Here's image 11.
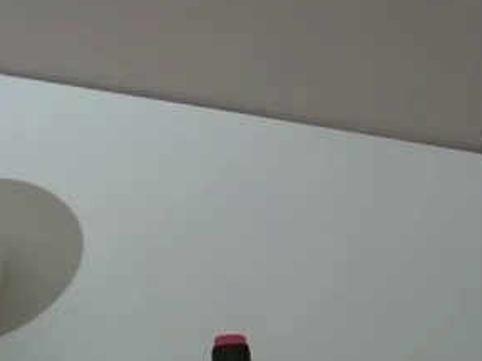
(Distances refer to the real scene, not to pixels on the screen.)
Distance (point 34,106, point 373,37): 18 cm
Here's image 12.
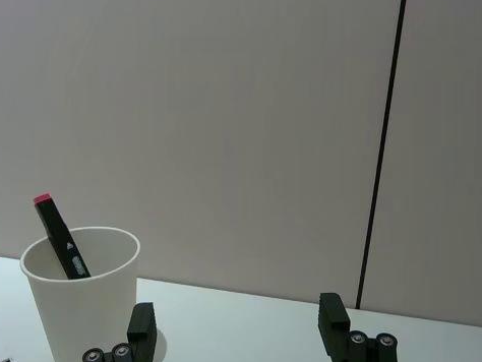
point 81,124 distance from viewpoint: 43 cm
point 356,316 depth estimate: 42 cm
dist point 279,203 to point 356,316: 14 cm
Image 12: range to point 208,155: 41 cm
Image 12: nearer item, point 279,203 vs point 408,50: point 408,50
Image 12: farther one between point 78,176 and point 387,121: point 78,176
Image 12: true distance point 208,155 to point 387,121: 17 cm
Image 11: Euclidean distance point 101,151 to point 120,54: 6 cm
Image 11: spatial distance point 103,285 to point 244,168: 10 cm
